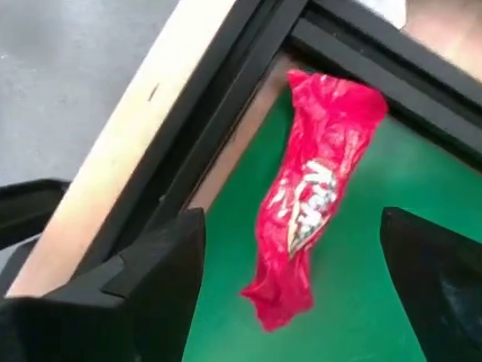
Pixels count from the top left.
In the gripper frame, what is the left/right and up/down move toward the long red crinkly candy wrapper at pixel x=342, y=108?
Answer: 0.02 m to the right, 0.03 m up.
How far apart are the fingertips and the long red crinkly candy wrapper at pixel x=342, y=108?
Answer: About 0.04 m.
